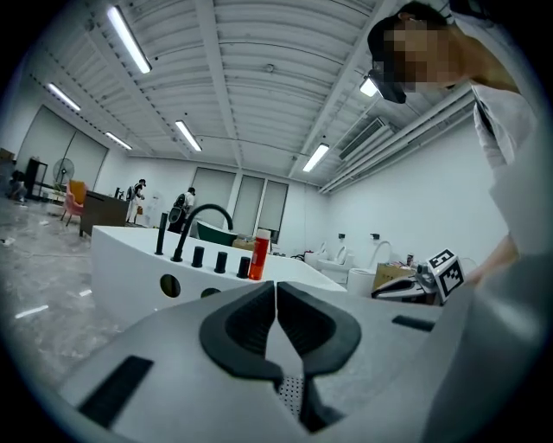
**Quick one: depth of the point at column 386, row 135?
1) 157cm
2) 85cm**
1

**Depth to the point at column 277, row 157, please.
1) 122cm
2) 355cm
3) 208cm
4) 606cm**
2

**Find the real distance, not the image one, between the point at column 380, row 152 and the point at column 384, row 279.
1) 109cm
2) 225cm**
2

**Which is the closer of the two, the point at column 380, row 152 or the point at column 384, row 279?
1) the point at column 384, row 279
2) the point at column 380, row 152**
1

**what depth is the point at column 193, row 184 at
1) 3231cm
2) 824cm
3) 416cm
4) 1631cm**
3

**So how far away from us is the point at column 279, row 174 in this picture?
1) 431cm
2) 619cm**
1

**distance from camera to the point at column 353, row 149?
1) 222cm
2) 149cm**
1

